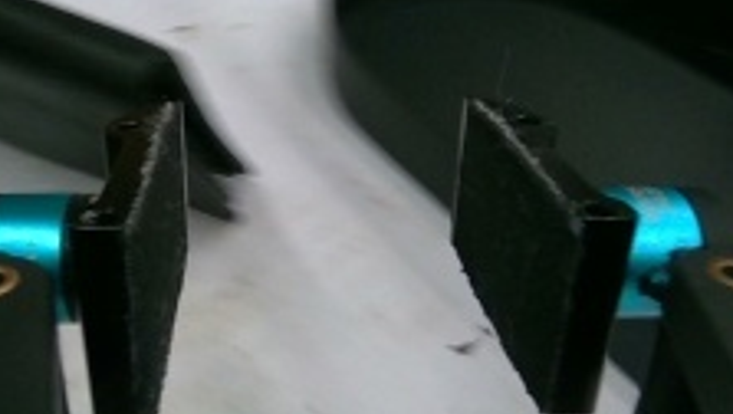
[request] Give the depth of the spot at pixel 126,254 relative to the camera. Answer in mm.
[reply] From the lens, the spot at pixel 126,254 is about 77 mm away.
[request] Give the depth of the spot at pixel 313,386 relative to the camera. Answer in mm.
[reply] From the lens, the spot at pixel 313,386 is about 192 mm away.
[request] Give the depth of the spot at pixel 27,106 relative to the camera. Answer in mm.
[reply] From the lens, the spot at pixel 27,106 is about 191 mm away.
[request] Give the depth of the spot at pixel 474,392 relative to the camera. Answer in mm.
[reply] From the lens, the spot at pixel 474,392 is about 195 mm away.
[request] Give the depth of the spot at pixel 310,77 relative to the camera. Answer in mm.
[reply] From the lens, the spot at pixel 310,77 is about 289 mm away.
